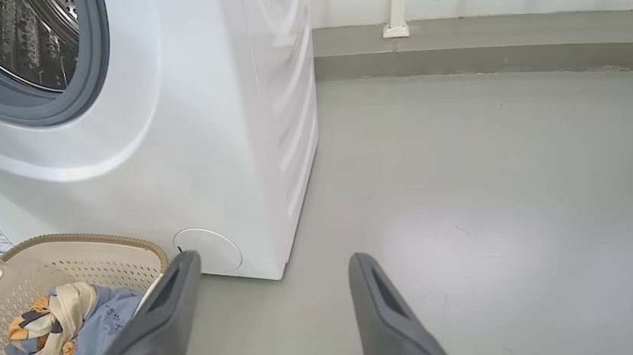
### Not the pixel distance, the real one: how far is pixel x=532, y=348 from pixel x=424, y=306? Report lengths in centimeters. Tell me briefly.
They're about 13.0 centimeters apart.

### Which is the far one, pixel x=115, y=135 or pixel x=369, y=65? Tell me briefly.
It's pixel x=369, y=65.

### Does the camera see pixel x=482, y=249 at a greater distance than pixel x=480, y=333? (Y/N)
Y.

